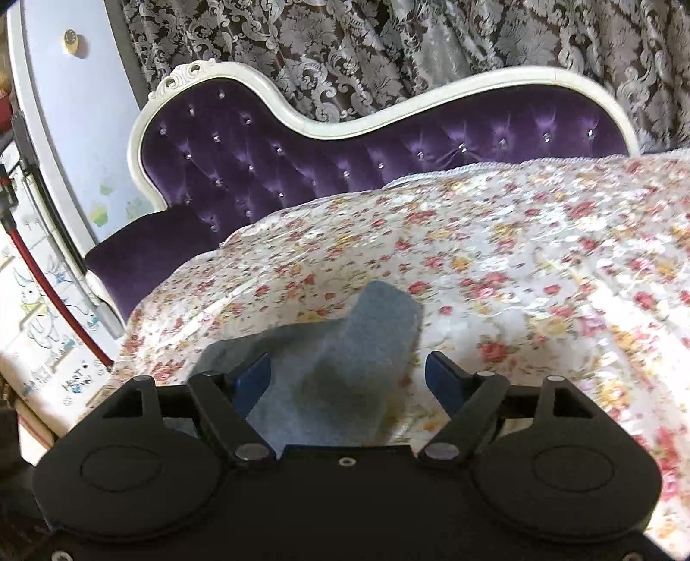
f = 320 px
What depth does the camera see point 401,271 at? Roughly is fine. 14 inches.
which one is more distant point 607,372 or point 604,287 Point 604,287.
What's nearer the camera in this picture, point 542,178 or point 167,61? Point 542,178.
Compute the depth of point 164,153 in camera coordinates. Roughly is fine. 28 inches.
